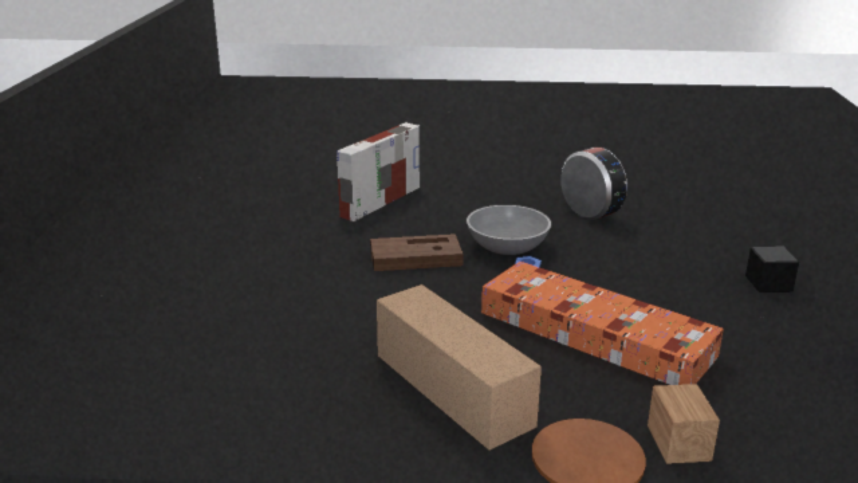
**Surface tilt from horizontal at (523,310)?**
90 deg

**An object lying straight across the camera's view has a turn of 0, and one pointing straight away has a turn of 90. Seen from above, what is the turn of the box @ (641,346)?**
38 deg

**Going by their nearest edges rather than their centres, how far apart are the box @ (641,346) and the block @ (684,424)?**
45 mm

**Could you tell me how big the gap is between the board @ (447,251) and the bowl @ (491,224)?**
17 mm

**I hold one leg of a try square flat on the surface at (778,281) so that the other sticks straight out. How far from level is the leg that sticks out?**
0 deg

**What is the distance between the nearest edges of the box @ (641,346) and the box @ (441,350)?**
76 mm

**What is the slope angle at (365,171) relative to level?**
90 deg

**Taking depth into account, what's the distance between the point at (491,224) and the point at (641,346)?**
306 mm

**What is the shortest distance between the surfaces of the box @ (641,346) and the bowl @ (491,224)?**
49 mm

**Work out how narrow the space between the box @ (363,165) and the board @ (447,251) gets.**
83 mm

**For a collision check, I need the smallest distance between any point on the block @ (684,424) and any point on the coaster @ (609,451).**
15 mm

